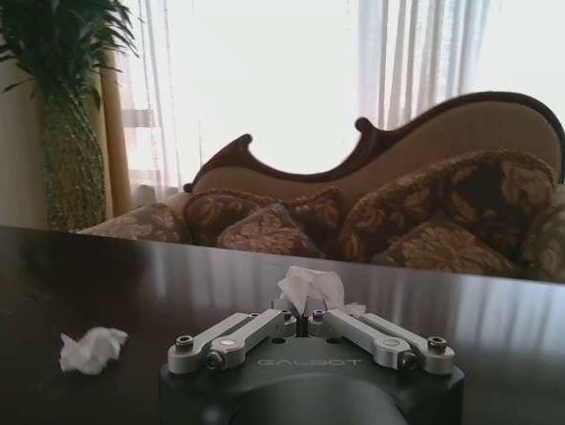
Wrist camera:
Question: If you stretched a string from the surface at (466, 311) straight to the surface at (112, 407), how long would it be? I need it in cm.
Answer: 34.7

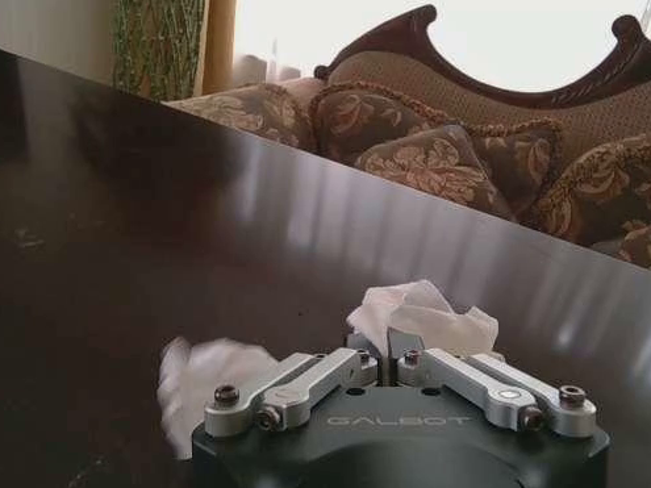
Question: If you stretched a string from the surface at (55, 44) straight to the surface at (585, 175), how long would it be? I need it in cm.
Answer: 233.6

